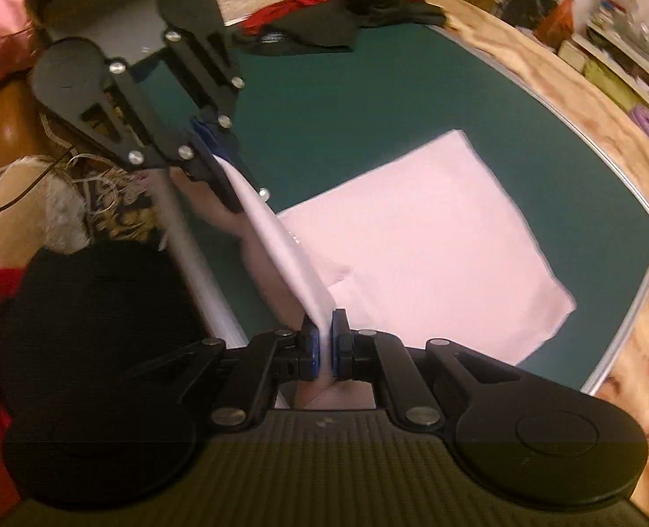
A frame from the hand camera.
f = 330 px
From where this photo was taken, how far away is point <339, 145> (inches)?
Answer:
14.5 inches.
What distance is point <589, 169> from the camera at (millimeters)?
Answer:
346 millimeters.
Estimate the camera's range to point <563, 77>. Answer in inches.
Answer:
18.5 inches.
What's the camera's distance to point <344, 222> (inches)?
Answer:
12.4 inches.
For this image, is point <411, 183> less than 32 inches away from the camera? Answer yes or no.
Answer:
Yes.
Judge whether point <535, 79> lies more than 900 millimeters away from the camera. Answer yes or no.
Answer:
No.
